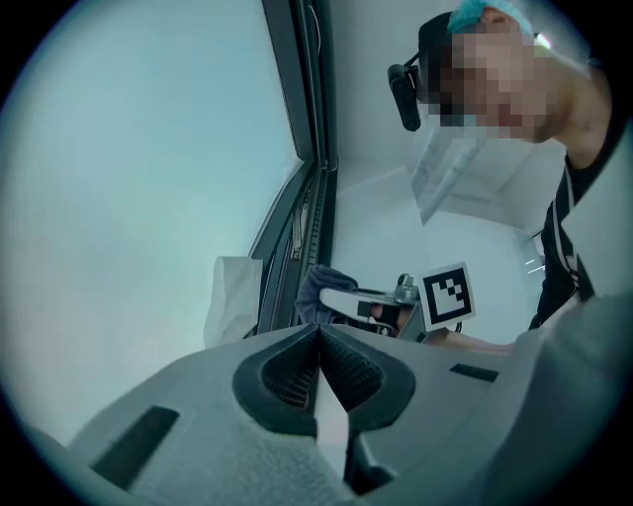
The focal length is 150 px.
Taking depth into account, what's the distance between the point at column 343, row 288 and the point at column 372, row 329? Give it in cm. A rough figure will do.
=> 7 centimetres
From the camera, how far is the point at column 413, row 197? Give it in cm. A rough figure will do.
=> 41 centimetres
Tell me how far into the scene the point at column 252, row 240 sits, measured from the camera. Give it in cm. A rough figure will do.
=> 32 centimetres
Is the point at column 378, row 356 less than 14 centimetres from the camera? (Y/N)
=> Y
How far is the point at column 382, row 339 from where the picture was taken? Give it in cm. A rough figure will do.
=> 8 centimetres
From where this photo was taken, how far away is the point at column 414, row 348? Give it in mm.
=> 63 millimetres
